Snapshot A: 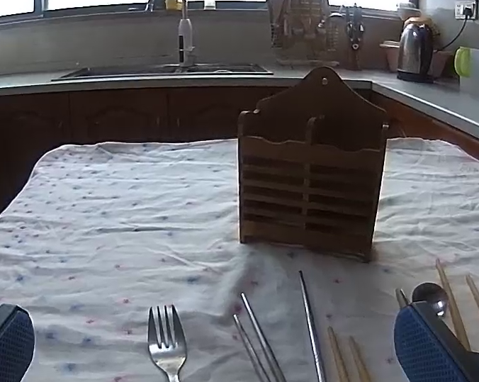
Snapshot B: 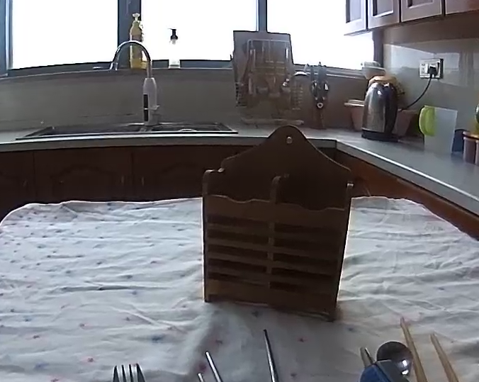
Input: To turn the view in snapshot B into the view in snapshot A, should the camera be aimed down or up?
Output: Down.
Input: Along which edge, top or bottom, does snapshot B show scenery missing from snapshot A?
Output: Top.
